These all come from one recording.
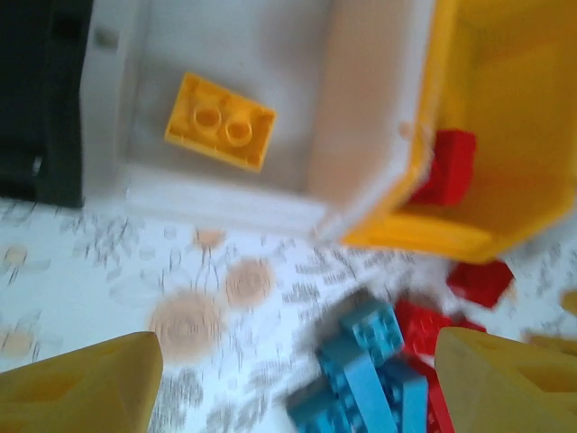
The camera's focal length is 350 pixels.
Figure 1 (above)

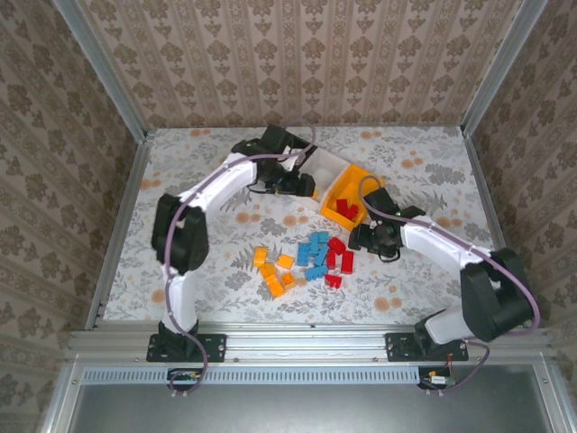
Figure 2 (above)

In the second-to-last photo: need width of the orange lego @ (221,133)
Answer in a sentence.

The real width of the orange lego @ (221,133) is roughly 3.3 cm.

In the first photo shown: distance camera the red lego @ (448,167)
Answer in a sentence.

The estimated depth of the red lego @ (448,167) from the camera is 21.5 cm.

